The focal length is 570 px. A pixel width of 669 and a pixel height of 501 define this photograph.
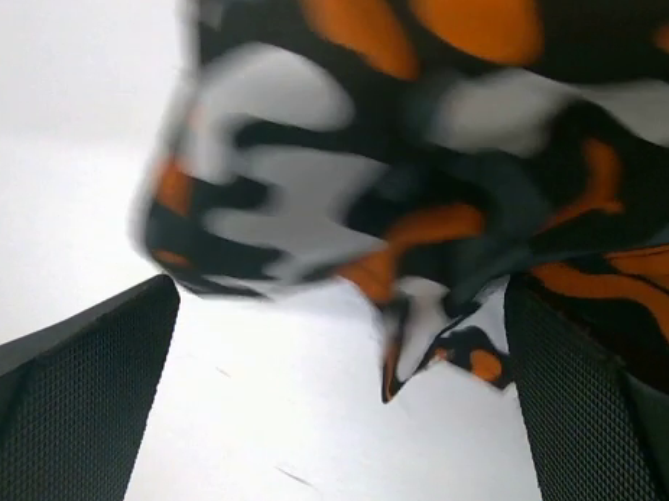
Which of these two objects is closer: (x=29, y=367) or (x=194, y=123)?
(x=29, y=367)

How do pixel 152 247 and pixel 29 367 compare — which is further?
pixel 152 247

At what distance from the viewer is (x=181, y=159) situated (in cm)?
18.9

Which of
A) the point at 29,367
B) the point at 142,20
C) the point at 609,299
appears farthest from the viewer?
the point at 142,20

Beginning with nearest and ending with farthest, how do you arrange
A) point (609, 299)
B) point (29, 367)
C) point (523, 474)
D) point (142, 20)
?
point (29, 367)
point (609, 299)
point (142, 20)
point (523, 474)

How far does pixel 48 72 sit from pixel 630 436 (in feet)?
0.659

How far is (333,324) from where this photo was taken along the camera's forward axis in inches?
8.16

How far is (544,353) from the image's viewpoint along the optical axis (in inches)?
4.46

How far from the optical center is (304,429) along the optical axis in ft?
0.769

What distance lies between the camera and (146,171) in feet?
0.658

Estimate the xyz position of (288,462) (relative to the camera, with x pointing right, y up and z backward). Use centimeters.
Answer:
(-1.9, -9.0, -24.6)

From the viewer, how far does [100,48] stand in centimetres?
18.5

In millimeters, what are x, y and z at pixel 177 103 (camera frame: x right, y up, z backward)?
(-51, 48, -185)

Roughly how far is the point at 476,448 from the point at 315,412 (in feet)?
0.207

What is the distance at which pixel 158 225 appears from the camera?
0.201 meters

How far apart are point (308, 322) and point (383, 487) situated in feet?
0.267

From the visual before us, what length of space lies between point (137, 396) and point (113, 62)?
11.4cm

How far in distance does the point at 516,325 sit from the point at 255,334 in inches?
4.49

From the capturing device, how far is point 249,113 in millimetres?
169

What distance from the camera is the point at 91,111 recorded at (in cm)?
19.6

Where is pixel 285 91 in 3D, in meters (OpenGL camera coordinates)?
(-0.014, 0.046, -0.162)

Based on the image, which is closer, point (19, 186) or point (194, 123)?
point (194, 123)

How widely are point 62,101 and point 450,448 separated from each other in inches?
7.44
